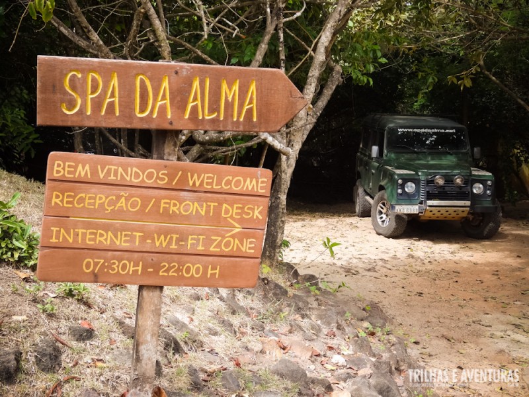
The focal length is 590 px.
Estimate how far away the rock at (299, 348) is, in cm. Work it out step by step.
Opposite edges: (288, 342), (312, 354)
Physical size ≈ 19.1 cm
Size in the image = √((312 − 288)² + (354 − 342)²) = 27 px
Depth = focal length × physical size ÷ size in the image = 590 × 19.1 ÷ 27 = 417.4 cm
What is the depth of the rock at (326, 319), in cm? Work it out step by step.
Opposite edges: (312, 315), (337, 316)
Physical size ≈ 21.9 cm
Size in the image = √((337 − 312)² + (316 − 315)²) = 25 px
Depth = focal length × physical size ÷ size in the image = 590 × 21.9 ÷ 25 = 516.8 cm
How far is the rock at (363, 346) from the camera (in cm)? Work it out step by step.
Opposite edges: (350, 341), (373, 355)
Physical size ≈ 21.3 cm
Size in the image = √((373 − 350)² + (355 − 341)²) = 27 px
Depth = focal length × physical size ÷ size in the image = 590 × 21.3 ÷ 27 = 465.4 cm
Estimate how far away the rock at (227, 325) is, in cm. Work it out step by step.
Opposite edges: (219, 317), (235, 334)
Physical size ≈ 16.1 cm
Size in the image = √((235 − 219)² + (334 − 317)²) = 23 px
Depth = focal length × physical size ÷ size in the image = 590 × 16.1 ÷ 23 = 413.0 cm
